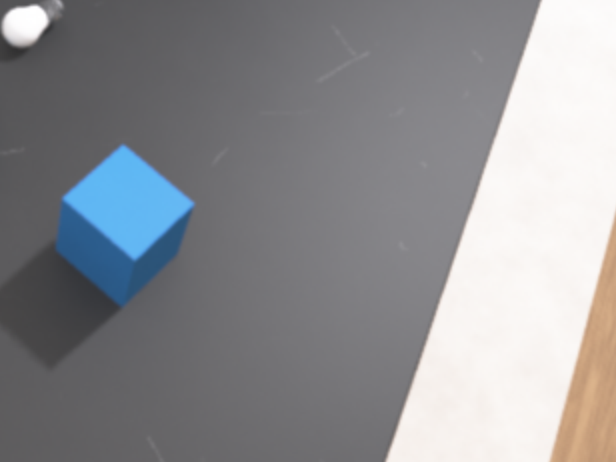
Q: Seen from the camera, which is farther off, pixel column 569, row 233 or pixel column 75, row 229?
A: pixel column 569, row 233
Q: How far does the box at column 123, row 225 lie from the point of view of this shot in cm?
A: 73.0 centimetres
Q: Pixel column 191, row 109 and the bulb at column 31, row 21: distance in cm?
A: 13.6 centimetres
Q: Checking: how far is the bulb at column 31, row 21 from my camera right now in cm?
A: 84.5 centimetres
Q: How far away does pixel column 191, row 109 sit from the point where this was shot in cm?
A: 87.5 centimetres
